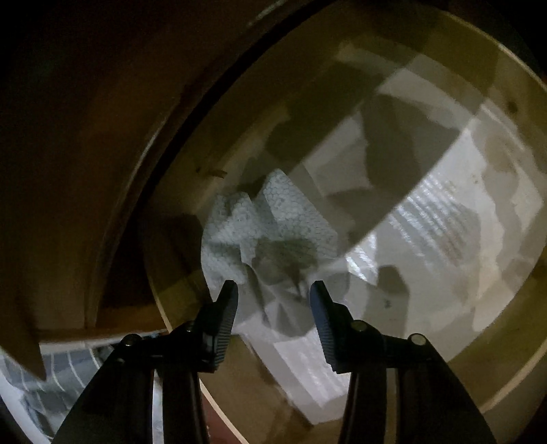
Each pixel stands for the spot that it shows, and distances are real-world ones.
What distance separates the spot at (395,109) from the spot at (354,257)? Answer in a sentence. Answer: It's about 13.5 cm.
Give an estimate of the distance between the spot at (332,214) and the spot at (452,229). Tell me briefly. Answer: Estimated: 9.9 cm.
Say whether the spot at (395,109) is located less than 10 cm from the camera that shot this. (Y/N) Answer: N.
